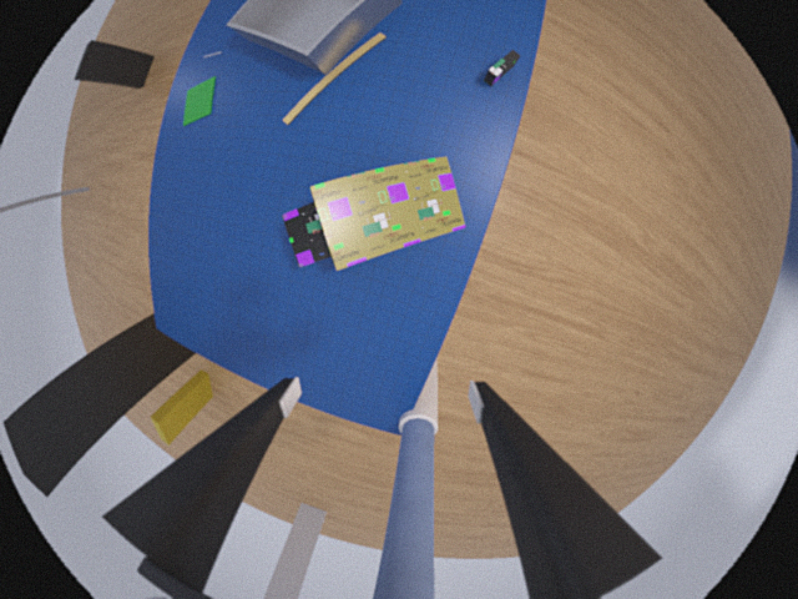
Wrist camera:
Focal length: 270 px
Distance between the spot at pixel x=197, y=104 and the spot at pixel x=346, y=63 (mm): 364
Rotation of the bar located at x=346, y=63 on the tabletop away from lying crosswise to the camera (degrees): 42
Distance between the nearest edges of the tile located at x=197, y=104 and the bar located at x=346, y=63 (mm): 210
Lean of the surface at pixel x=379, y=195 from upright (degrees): 61
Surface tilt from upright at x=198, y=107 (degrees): 90
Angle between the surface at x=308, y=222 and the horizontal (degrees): 0
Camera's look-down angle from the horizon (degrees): 68
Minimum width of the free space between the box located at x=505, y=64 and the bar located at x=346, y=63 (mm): 188
